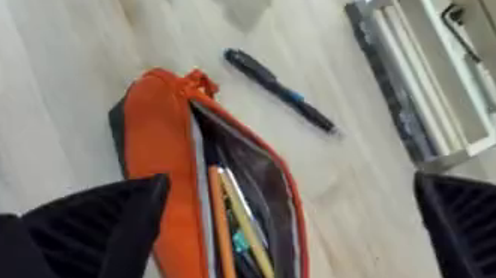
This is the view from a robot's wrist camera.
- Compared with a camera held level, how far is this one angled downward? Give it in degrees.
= 67
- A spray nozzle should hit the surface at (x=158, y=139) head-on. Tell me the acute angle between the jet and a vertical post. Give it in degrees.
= 58
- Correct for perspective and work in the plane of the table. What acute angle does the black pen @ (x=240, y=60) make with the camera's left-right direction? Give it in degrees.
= 32
